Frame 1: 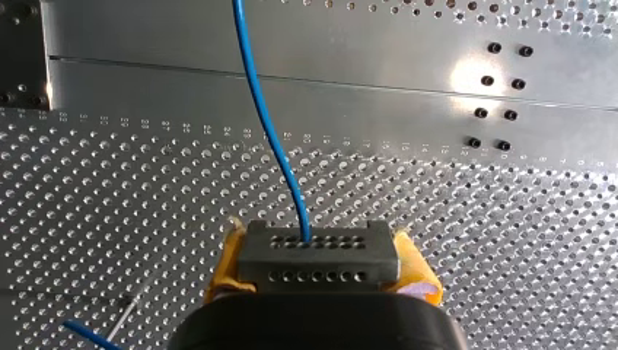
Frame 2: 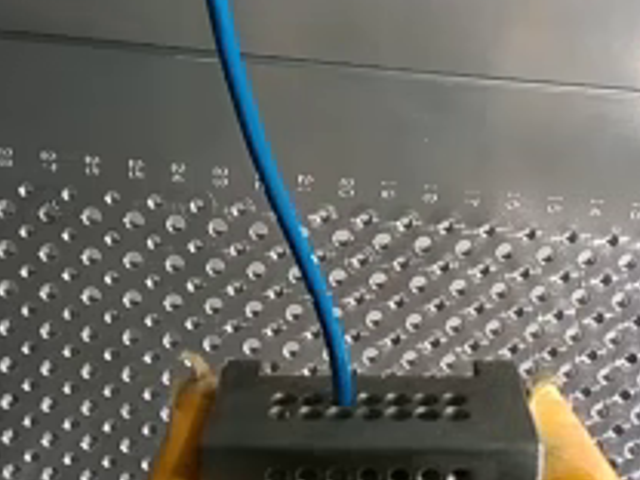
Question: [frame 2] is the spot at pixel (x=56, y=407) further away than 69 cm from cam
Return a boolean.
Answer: false

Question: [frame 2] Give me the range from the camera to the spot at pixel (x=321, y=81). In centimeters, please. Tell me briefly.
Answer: Roughly 43.0 cm from the viewpoint.

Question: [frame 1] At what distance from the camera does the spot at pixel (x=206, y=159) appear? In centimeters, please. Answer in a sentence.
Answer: The depth is 44.6 cm.

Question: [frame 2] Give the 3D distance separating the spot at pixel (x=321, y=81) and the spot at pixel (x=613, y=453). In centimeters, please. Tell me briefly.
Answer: 24.4 cm or so.

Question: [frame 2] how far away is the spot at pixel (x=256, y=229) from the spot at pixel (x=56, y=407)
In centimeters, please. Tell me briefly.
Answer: 14.0 cm or so.

